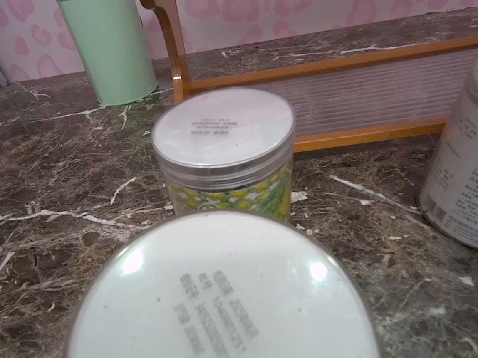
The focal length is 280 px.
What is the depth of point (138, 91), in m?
0.44
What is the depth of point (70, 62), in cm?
61.9
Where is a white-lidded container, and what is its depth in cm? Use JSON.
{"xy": [218, 304], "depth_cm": 7.1}
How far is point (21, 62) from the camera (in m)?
0.62
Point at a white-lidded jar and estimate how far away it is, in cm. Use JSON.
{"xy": [224, 139], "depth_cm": 14.7}
